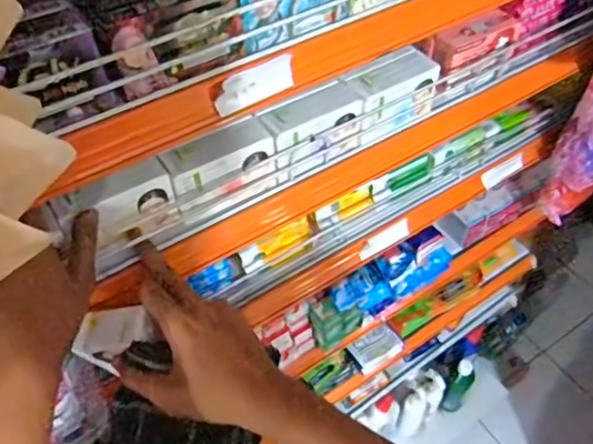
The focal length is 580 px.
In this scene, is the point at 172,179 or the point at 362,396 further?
the point at 362,396

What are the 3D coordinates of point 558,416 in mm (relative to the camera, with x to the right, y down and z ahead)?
(712, 527, 1564)

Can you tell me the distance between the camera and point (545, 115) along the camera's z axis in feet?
2.542

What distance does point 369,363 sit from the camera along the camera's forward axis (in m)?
0.986

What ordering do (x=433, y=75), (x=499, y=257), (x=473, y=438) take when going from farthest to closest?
1. (x=473, y=438)
2. (x=499, y=257)
3. (x=433, y=75)

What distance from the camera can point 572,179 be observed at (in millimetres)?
789

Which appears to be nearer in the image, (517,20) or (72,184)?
(72,184)

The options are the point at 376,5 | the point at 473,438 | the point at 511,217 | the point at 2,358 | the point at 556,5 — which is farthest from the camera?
the point at 473,438

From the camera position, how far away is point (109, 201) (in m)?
0.461

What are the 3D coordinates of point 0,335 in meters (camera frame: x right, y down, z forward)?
(-0.179, 0.069, 0.349)

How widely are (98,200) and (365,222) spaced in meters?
0.336

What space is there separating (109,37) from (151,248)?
7.55 inches

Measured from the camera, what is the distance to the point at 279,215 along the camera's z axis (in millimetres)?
606

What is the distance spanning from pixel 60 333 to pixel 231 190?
19.4 centimetres

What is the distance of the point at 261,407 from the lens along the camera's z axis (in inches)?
16.71

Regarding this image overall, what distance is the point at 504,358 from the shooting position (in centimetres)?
161.2

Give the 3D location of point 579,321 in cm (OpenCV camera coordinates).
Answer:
(77.8, 27.3, 158.3)

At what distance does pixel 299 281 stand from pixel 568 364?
3.801ft

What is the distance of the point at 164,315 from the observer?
431 mm

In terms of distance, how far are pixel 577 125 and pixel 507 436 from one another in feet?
3.194

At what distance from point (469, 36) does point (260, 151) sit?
26.3cm

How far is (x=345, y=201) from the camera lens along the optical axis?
2.194ft

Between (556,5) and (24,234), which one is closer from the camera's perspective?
(24,234)
